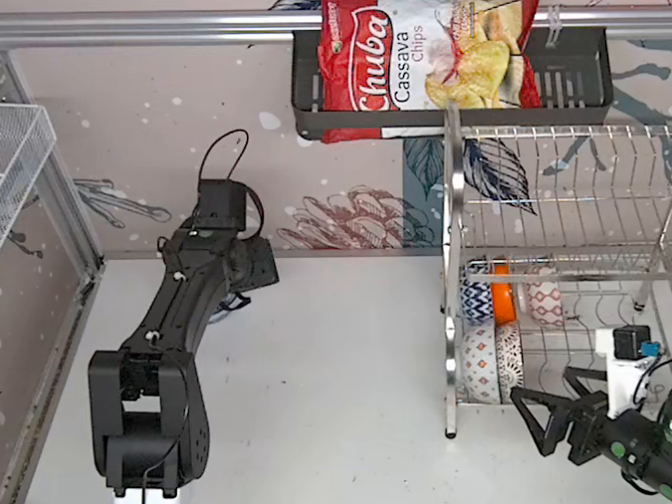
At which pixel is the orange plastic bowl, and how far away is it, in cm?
(505, 308), 101.3 cm
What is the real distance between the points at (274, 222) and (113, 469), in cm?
67.4
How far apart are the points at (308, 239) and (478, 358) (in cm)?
47.7
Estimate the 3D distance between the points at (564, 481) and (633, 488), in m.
0.206
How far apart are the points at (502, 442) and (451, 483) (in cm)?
9.3
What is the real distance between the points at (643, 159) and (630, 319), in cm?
26.0
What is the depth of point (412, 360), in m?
1.119
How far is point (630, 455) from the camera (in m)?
0.715
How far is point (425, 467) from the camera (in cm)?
98.0
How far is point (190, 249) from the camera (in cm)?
81.5
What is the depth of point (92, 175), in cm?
117.3
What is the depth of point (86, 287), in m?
1.258
